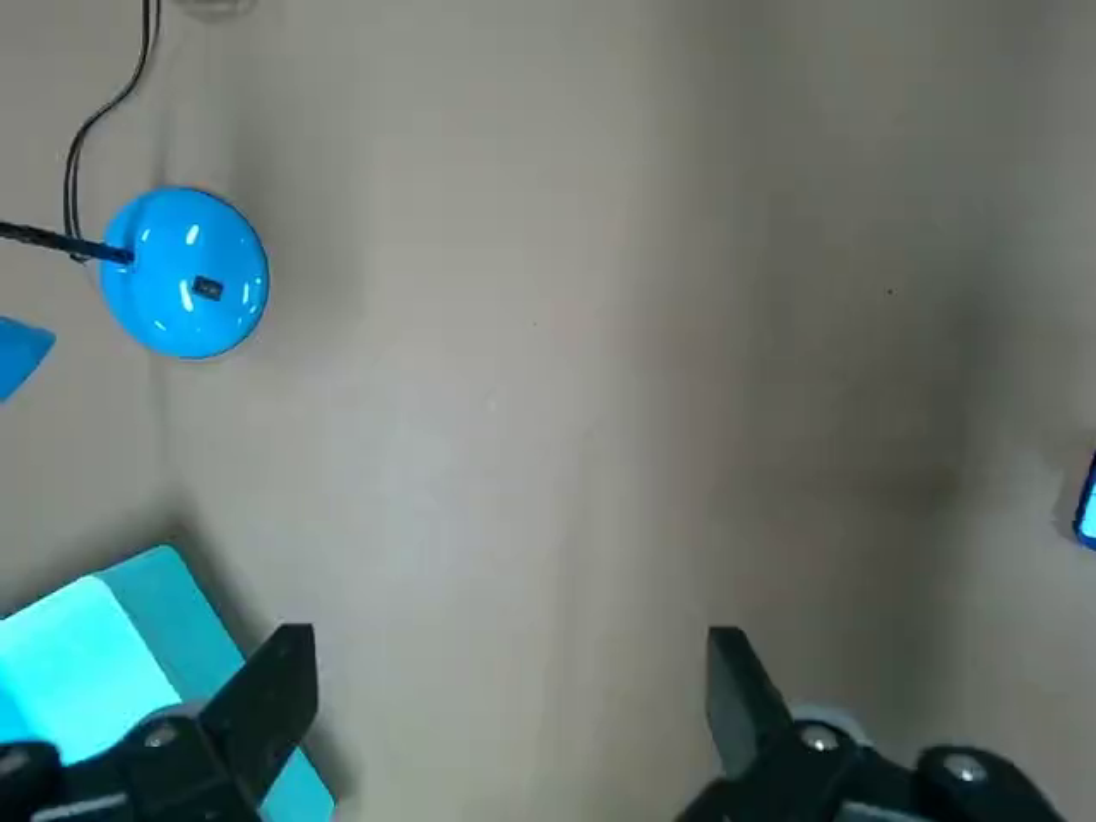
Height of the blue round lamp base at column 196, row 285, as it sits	0.028m
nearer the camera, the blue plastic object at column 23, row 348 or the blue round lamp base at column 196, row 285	the blue plastic object
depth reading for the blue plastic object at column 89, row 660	0.614m
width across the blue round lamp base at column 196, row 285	0.136m
